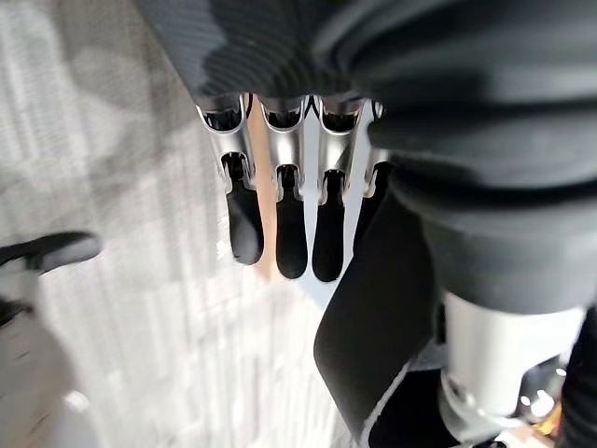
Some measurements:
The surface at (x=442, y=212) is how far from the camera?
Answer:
0.066 meters or so.
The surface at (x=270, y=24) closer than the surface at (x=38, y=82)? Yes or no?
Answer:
yes
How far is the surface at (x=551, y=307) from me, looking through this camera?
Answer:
0.078 meters, roughly.
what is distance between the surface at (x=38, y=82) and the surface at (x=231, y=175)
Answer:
The distance is about 0.567 meters.
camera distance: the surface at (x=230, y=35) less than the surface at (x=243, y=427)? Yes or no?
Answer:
yes
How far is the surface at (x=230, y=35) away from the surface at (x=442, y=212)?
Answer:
I get 0.063 meters.
